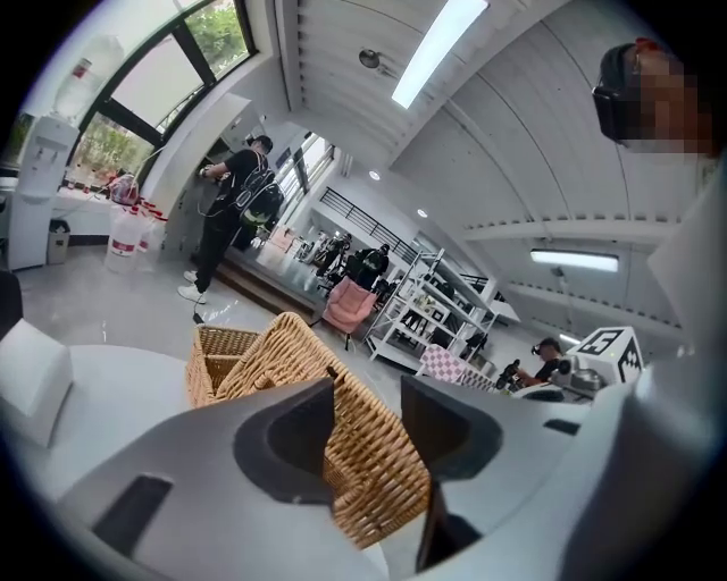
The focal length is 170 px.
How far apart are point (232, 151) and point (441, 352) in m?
3.301

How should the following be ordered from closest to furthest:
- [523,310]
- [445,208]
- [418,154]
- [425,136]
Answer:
[425,136] < [418,154] < [445,208] < [523,310]

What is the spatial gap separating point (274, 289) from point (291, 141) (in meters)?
2.958

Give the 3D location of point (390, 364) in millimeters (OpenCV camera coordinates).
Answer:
(438, 1271, 2737)

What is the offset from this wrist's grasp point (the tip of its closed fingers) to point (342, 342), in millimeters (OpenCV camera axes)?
(-334, 732, 2379)

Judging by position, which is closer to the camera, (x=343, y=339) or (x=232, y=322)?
(x=232, y=322)

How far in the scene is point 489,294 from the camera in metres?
3.233

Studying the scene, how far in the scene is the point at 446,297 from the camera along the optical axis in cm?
251.8

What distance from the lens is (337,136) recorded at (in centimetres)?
216.2

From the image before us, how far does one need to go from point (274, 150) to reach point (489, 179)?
3.421 metres

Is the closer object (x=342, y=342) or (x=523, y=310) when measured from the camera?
(x=342, y=342)

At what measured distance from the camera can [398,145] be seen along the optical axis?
6.148 feet

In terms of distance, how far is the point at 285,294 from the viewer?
2.243 metres

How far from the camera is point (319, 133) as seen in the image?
2.146 m

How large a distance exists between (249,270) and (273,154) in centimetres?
220.0

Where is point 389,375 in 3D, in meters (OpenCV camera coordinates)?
(0.364, 1.254, 2.346)

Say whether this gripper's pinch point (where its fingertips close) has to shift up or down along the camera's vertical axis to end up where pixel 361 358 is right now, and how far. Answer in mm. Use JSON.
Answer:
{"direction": "down", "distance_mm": 937}

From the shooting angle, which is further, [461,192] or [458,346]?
[458,346]

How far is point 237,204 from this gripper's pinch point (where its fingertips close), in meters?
1.552

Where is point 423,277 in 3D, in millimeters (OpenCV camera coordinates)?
(867, -184, 2438)

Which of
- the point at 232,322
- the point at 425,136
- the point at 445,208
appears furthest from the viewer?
the point at 445,208

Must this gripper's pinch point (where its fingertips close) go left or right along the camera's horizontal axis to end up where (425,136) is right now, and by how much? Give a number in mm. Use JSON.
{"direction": "right", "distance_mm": 755}

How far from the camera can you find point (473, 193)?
203.9cm

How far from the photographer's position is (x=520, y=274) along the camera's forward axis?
2.777 meters

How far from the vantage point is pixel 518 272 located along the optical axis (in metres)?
2.803

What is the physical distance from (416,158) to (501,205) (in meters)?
1.392

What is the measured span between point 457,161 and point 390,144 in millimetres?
1028
